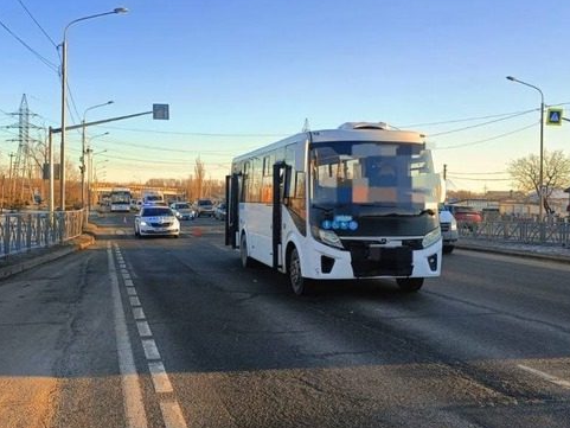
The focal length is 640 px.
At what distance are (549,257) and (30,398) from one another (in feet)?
61.5

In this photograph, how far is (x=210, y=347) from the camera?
757 cm

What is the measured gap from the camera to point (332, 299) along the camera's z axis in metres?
11.6

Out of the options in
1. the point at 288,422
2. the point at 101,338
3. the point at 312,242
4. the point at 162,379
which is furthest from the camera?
the point at 312,242

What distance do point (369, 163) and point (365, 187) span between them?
464mm

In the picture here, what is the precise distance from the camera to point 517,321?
931cm

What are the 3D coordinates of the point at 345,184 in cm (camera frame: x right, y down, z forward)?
(107, -53, 1134)

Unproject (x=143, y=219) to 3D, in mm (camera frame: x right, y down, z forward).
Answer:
(-7453, 310, 33614)

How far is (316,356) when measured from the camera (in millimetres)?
7201

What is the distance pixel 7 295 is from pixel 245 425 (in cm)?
888

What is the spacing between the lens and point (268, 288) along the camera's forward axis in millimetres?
13150

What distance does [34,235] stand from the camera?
22664 mm

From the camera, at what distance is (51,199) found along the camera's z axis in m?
28.6

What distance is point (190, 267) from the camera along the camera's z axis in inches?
703

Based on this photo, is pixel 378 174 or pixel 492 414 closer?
pixel 492 414

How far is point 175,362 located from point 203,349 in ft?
2.12

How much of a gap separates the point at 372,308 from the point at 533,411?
524 centimetres

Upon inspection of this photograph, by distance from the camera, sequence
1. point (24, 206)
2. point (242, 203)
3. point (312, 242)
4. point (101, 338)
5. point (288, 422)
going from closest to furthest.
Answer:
point (288, 422), point (101, 338), point (312, 242), point (242, 203), point (24, 206)

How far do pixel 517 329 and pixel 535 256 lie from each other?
46.0 ft

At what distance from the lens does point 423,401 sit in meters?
5.53

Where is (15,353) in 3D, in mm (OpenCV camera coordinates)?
(-3082, 1601, 7304)

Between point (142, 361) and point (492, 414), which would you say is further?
point (142, 361)
